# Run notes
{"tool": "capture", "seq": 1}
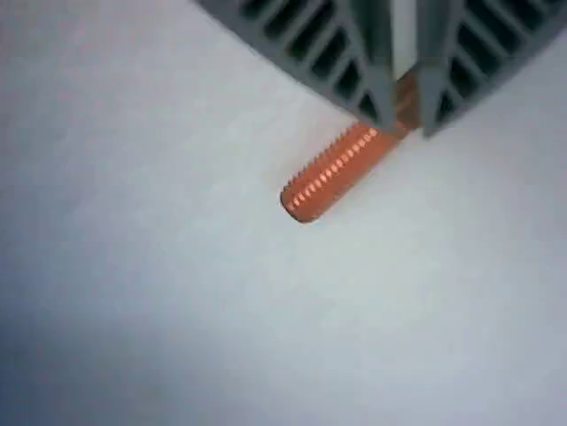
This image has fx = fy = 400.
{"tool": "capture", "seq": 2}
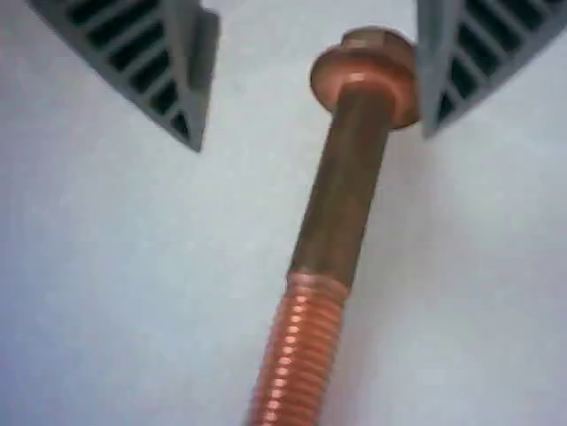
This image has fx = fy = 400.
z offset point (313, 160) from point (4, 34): 0.041 m
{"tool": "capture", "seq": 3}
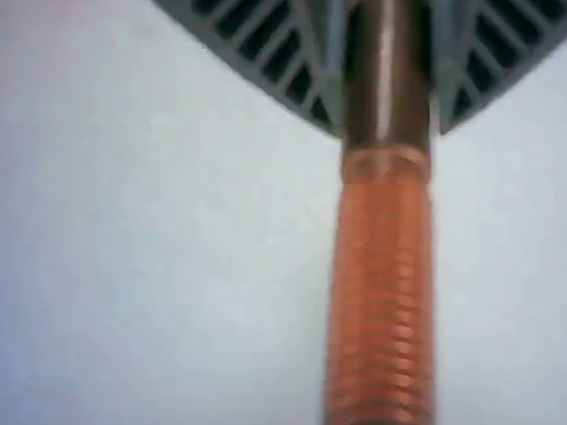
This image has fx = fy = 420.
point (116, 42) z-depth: 0.148 m
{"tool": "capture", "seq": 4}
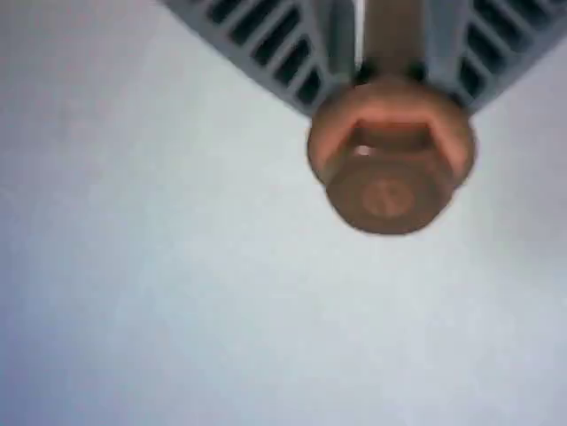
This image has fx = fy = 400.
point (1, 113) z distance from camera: 0.150 m
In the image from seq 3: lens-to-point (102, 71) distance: 0.151 m
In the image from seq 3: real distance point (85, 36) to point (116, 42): 0.010 m
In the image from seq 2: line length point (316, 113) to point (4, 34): 0.101 m
